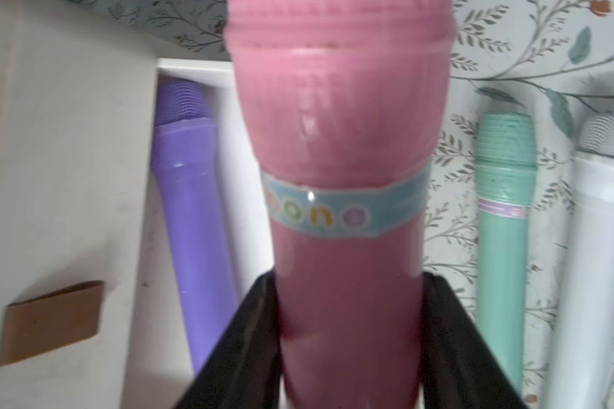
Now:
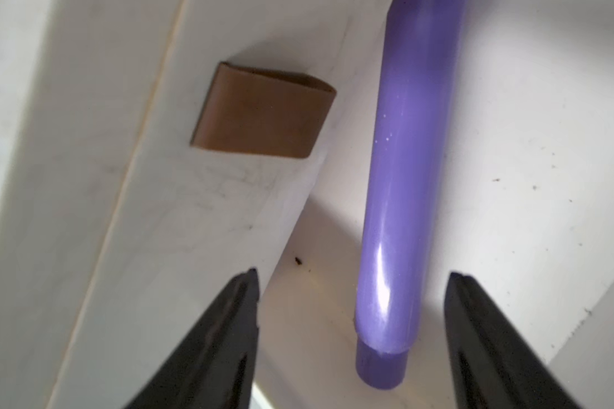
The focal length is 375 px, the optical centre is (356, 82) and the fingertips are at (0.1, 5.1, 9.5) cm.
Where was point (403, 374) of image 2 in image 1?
out of view
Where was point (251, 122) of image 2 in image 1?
[39, 331]
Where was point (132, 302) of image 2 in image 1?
out of view
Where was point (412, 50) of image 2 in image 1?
[183, 221]
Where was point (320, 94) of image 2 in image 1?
[90, 290]
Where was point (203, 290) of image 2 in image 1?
out of view
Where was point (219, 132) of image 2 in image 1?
[15, 348]
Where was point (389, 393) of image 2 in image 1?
out of view
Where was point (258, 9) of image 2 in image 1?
[28, 264]
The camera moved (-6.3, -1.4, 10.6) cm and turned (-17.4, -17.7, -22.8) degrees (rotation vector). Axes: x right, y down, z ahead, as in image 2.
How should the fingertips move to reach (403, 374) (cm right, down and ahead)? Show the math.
Same point in image 1: out of view, so can't triangulate
Depth by eye ≈ 17.8 cm
Right of the camera ≈ 2.3 cm
Down from the camera ≈ 13.0 cm
Offset = (right, down, depth) − fingertips = (2.3, 13.0, 17.8) − (0.1, 5.1, 9.5) = (2.2, 7.9, 8.3) cm
Is that point where the fingertips would close? no
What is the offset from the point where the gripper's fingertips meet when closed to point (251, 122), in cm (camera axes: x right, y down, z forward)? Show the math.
Same point in image 1: (39, 331)
Lens distortion: small
With the camera's turn undone = (39, 331) rotated by (17.4, 17.7, 22.8) degrees = (185, 82)
Disparity in x = 185 − 251 = -66 px
Pixels from centre = 185 − 356 = -171 px
Depth = (focal length × move right − pixels from centre × move ahead) / disparity = (375 × (-6.3) − (-171) × 10.6) / (-66) = (-2362.5 − (-1812.6)) / (-66) = -549.9 / (-66) = 8.3 cm
Right of the camera = (x − centre x) × depth / focal length = (251 − 356) × 8.3 / 375 = -2.3 cm
Down from the camera = (y − centre y) × depth / focal length = (122 − 82) × 8.3 / 375 = 0.9 cm
Offset = (right, down, depth) − fingertips = (-2.3, 0.9, 8.3) − (0.1, 5.1, 9.5) = (-2.4, -4.2, -1.2) cm
Is that point where the fingertips would close? no
